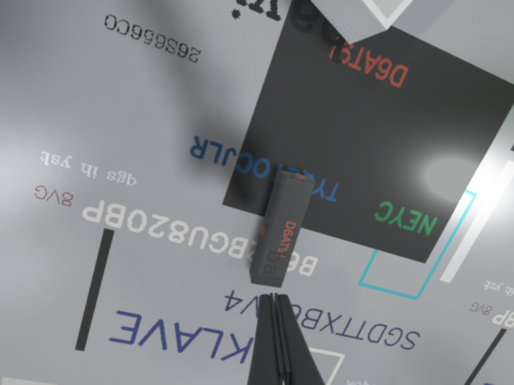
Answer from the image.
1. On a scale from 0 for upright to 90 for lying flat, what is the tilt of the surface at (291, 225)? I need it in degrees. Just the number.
90
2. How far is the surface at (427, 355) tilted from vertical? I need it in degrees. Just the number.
90
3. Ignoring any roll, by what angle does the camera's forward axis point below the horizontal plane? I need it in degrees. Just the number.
71
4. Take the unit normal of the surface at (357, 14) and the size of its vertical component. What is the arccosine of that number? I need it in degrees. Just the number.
90
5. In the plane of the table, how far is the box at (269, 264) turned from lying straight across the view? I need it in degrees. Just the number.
75
